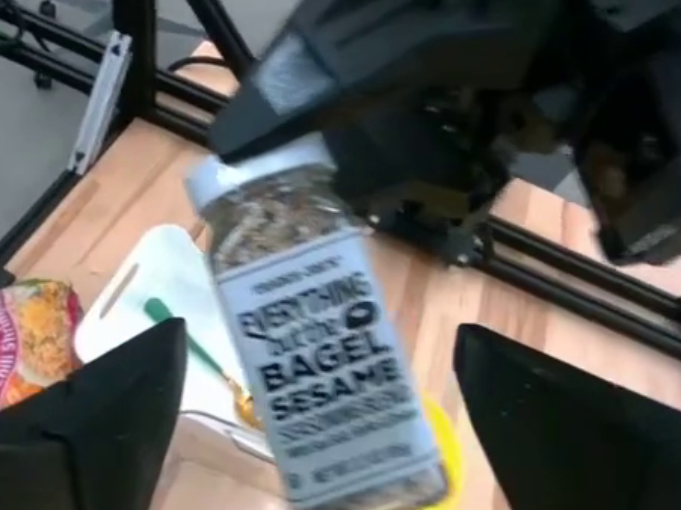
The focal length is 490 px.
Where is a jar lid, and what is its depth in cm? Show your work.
Pixel: (215, 178)
Edges: (188, 190), (324, 146)
Span in pixels = √((324 - 188)² + (190 - 146)²) = 143 px
Physical span ≈ 3.9 cm
Distance = focal length · physical span / span in pixels = 490 · 3.9 / 143 = 13.4 cm
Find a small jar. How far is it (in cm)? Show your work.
Pixel: (357, 453)
Edges: (240, 358), (384, 308)
Span in pixels = √((384 - 240)² + (358 - 308)²) = 152 px
Physical span ≈ 3.9 cm
Distance = focal length · physical span / span in pixels = 490 · 3.9 / 152 = 12.6 cm
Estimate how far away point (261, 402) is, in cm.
12.6
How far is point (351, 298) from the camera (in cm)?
12.5
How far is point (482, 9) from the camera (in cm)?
10.6
